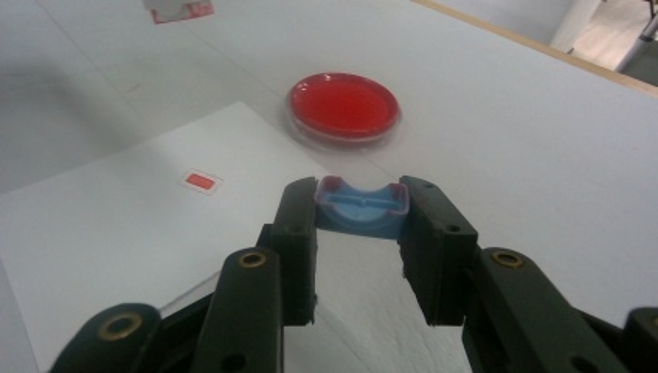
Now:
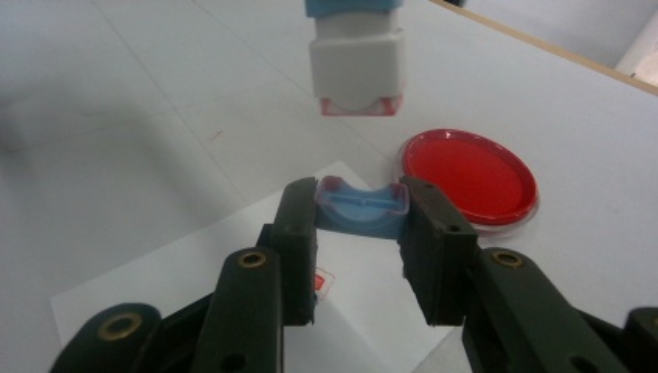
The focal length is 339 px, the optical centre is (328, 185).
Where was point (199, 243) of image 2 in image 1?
[112, 161]
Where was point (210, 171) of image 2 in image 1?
[126, 113]
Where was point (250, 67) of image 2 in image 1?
[171, 35]
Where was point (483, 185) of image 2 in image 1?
[354, 110]
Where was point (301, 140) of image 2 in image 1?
[210, 88]
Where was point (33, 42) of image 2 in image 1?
out of view
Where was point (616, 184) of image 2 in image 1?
[476, 110]
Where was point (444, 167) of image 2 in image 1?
[324, 98]
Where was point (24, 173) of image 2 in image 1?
out of view
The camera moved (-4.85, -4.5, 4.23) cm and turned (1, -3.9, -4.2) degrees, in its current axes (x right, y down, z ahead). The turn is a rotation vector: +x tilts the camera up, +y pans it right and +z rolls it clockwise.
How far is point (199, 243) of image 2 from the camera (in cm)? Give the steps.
Same point in image 1: (112, 161)
Lens distortion: small
With the camera's turn undone = (112, 161) rotated by (-1, 3.9, 4.2) degrees = (145, 153)
Parallax in y = 153 - 243 = -90 px
Pixels from centre = 153 - 185 = -32 px
Depth = (focal length × move down - pixels from centre × move ahead) / parallax = (339 × (-4.5) - (-32) × 4.23) / (-90) = (-1525.5 - (-135.36)) / (-90) = -1390.14 / (-90) = 15.4 cm
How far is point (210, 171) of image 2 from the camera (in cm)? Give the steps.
Same point in image 1: (126, 113)
Lens distortion: small
With the camera's turn undone = (126, 113) rotated by (-1, 3.9, 4.2) degrees = (162, 108)
Parallax in y = 108 - 171 = -63 px
Pixels from centre = 108 - 185 = -77 px
Depth = (focal length × move down - pixels from centre × move ahead) / parallax = (339 × (-4.5) - (-77) × 4.23) / (-63) = (-1525.5 - (-325.71)) / (-63) = -1199.79 / (-63) = 19.0 cm
